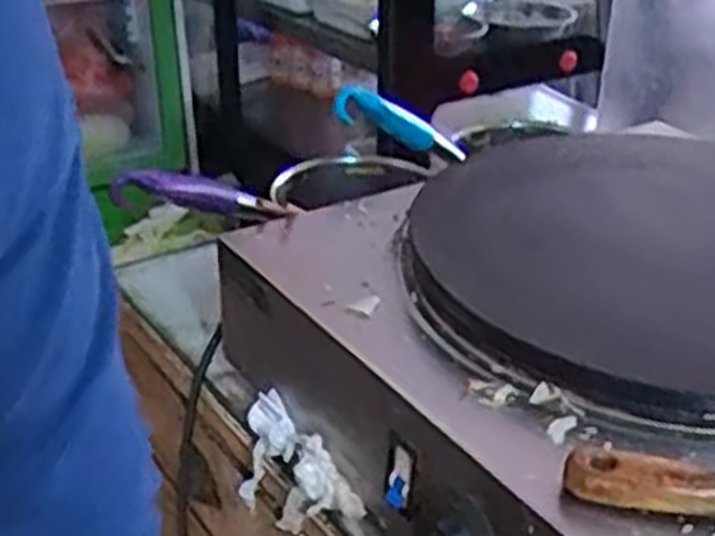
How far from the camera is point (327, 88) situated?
2.08m

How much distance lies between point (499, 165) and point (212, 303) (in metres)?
0.28

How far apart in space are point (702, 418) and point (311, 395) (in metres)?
0.26

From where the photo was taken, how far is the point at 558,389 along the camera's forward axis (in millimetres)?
594

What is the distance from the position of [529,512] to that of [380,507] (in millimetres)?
160

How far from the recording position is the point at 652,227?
0.74m

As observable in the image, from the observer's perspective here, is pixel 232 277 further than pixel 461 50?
No

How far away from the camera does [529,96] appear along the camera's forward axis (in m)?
2.06

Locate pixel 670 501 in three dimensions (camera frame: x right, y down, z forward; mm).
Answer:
(156, 116, 502)

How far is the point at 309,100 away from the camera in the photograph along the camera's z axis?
83.49 inches

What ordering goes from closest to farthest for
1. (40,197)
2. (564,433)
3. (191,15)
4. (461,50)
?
(40,197) < (564,433) < (461,50) < (191,15)

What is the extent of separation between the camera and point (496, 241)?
2.503 ft

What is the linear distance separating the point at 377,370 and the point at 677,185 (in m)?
0.33

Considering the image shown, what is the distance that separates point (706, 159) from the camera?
85.1 centimetres

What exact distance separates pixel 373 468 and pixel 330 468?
0.119 feet

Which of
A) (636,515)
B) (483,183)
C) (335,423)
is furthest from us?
(483,183)

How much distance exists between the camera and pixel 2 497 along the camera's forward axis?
0.980ft

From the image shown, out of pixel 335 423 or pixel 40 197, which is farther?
pixel 335 423

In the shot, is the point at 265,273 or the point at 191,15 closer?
the point at 265,273

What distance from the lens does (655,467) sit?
0.51m

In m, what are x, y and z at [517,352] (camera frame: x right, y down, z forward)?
(0.098, 0.051, 0.617)

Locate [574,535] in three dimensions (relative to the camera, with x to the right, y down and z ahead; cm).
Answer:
(10.8, 13.3, 50.3)

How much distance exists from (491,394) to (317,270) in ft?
0.59
